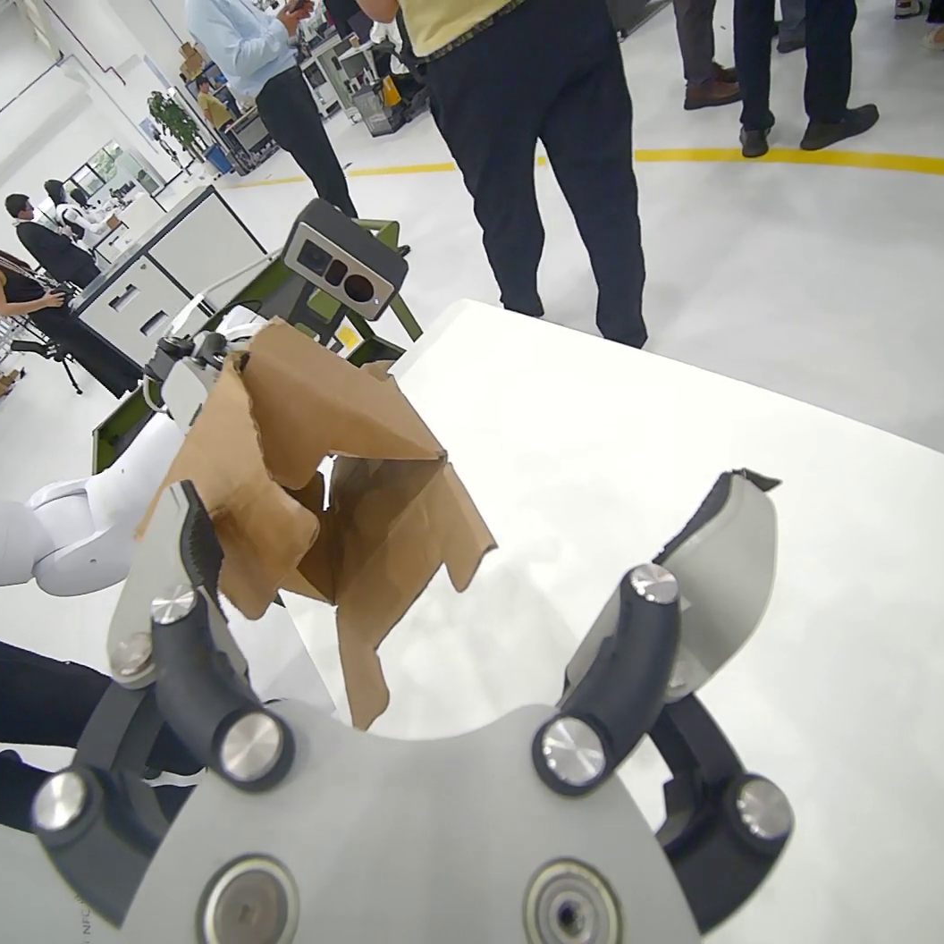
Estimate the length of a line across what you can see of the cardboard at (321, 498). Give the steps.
Physical size ≈ 9.5 cm
Endpoints: (213, 389), (417, 595)
Size in pixels = sqrt((417 - 213)^2 + (595 - 389)^2) = 290 px
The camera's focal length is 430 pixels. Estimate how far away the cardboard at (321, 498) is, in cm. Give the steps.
Distance = focal length * physical size / size in pixels = 430 * 9.5 / 290 = 14.1 cm
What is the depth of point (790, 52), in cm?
173.6
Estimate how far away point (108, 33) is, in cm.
424.1
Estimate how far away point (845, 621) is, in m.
0.32
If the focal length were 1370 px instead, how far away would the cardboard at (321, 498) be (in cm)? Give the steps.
Distance = focal length * physical size / size in pixels = 1370 * 9.5 / 290 = 44.9 cm
